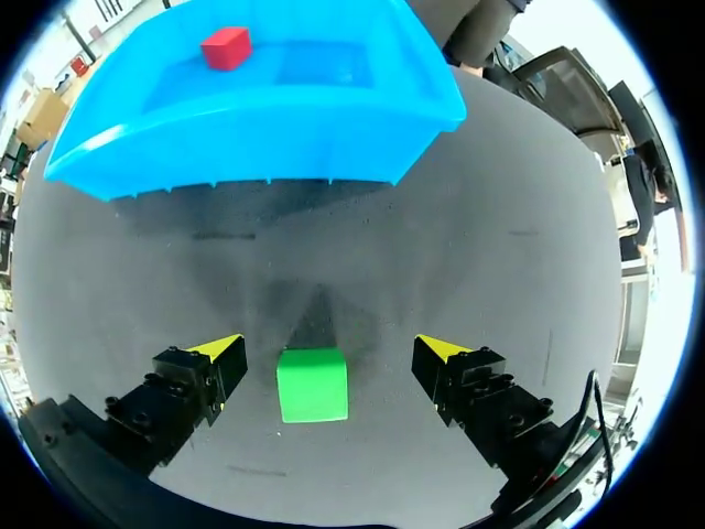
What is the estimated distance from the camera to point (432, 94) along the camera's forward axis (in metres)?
0.061

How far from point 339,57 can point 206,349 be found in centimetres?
21.1

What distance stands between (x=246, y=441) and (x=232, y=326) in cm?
7.7

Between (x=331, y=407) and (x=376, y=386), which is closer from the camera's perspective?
(x=331, y=407)

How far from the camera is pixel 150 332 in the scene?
0.103 m

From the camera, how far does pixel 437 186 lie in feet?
0.431

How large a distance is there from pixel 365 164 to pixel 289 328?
9.0 cm

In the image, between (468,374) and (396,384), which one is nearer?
(468,374)

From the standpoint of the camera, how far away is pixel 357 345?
115 mm

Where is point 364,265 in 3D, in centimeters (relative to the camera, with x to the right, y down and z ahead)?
(1.3, 0.4, 12.1)

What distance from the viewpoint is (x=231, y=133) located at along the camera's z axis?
7.3 centimetres

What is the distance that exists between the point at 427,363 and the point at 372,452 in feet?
0.268

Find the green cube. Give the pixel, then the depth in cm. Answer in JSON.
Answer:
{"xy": [312, 385], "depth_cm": 8.5}

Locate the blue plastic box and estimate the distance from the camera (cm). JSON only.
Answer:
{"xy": [253, 139], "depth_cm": 7.9}

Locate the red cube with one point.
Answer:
(226,47)

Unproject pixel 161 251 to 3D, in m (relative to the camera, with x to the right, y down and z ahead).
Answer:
(-0.106, -0.003, 0.110)

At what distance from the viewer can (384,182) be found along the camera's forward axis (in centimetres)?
12.8

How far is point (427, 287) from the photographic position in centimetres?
12.3

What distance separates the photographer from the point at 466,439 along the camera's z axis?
0.113m

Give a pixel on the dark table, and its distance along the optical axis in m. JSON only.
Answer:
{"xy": [495, 254], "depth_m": 0.131}
